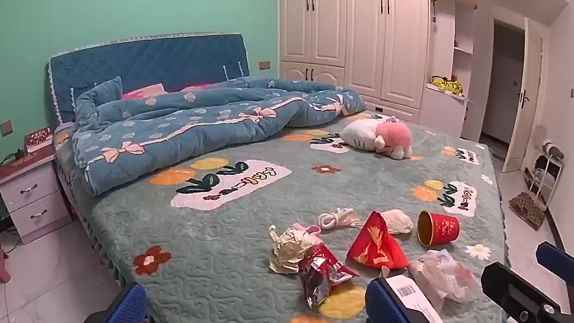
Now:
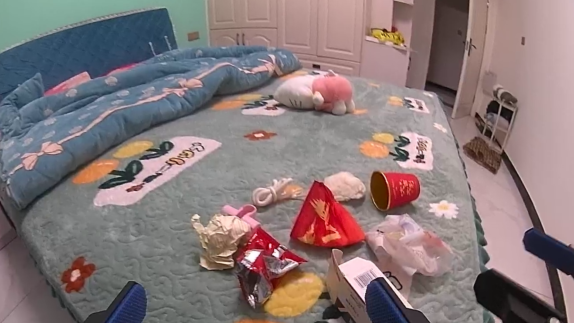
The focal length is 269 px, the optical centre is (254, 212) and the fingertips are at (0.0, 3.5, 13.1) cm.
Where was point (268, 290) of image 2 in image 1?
[327, 292]
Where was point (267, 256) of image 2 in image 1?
[329, 266]
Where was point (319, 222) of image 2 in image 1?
[373, 246]
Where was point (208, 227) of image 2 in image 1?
[282, 236]
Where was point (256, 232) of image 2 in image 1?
[319, 248]
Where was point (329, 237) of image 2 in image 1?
[379, 259]
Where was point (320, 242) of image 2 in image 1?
[372, 262]
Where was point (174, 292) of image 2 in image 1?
[243, 286]
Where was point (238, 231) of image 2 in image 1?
[307, 244]
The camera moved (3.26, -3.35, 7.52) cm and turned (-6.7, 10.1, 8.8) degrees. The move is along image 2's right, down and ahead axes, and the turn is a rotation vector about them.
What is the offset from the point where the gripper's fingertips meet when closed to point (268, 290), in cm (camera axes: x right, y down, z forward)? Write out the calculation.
In image 1: (327, 292)
Lens distortion: small
Corrected for the turn = (327, 292) rotated by (6.7, -10.1, -8.8) degrees = (285, 249)
Parallax in y = 249 - 290 = -41 px
Pixels from centre = 249 - 212 = 37 px
Depth = (focal length * move down - pixels from centre * move ahead) / parallax = (269 * (-3.35) - 37 * 7.52) / (-41) = (-901.15 - 278.24) / (-41) = -1179.39 / (-41) = 28.8 cm
Right of the camera: about 1.6 cm
Down from the camera: about 8.5 cm
Offset = (right, down, depth) - fingertips = (1.6, 8.5, 28.8) - (0.0, 3.5, 13.1) = (1.6, 5.0, 15.7) cm
Between the fingers? no
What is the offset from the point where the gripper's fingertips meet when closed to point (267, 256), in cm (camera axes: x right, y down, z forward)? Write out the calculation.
In image 1: (329, 266)
Lens distortion: small
Corrected for the turn = (329, 266) rotated by (6.7, -10.1, -8.8) degrees = (284, 225)
Parallax in y = 225 - 256 = -31 px
Pixels from centre = 225 - 212 = 13 px
Depth = (focal length * move down - pixels from centre * move ahead) / parallax = (269 * (-3.35) - 13 * 7.52) / (-31) = (-901.15 - 97.76) / (-31) = -998.91 / (-31) = 32.2 cm
Right of the camera = (x - centre x) * depth / focal length = (267 - 254) * 32.2 / 269 = 1.6 cm
Down from the camera = (y - centre y) * depth / focal length = (256 - 212) * 32.2 / 269 = 5.3 cm
Offset = (right, down, depth) - fingertips = (1.6, 5.3, 32.2) - (0.0, 3.5, 13.1) = (1.6, 1.8, 19.1) cm
Between the fingers? no
